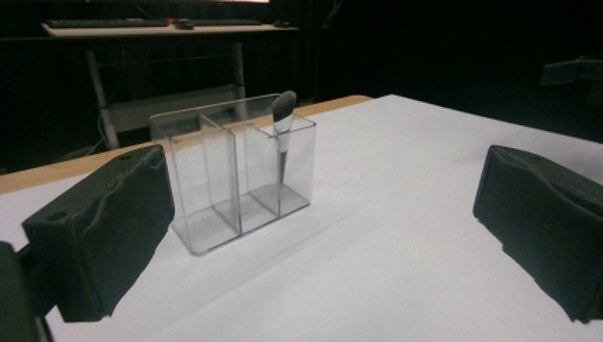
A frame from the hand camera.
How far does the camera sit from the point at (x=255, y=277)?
23.0 centimetres
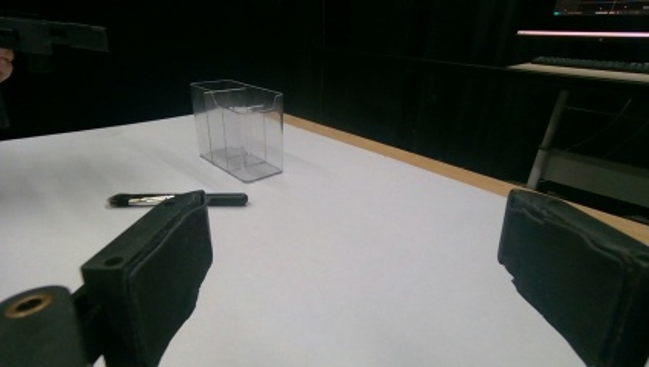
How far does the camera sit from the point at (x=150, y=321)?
6.4 centimetres
